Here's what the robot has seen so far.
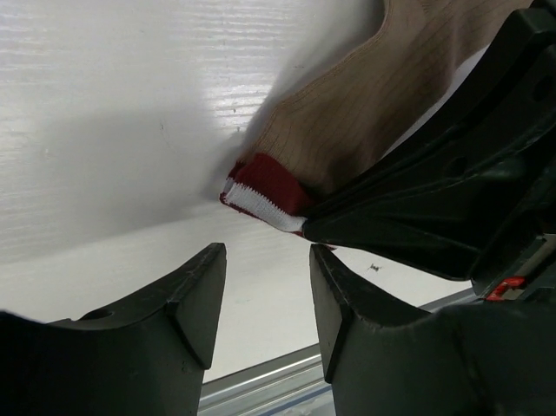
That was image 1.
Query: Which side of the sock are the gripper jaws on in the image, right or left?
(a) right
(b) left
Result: (b) left
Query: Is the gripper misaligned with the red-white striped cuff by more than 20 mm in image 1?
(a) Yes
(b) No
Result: (b) No
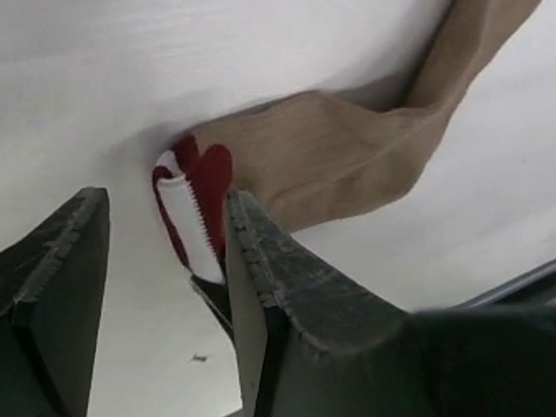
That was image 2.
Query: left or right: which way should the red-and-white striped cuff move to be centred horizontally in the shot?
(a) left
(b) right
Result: (b) right
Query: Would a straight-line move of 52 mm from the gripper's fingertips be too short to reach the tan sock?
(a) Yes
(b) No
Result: (a) Yes
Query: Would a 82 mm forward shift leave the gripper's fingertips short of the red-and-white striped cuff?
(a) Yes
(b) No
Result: (b) No
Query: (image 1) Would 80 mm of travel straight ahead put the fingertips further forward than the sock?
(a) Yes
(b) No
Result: (a) Yes
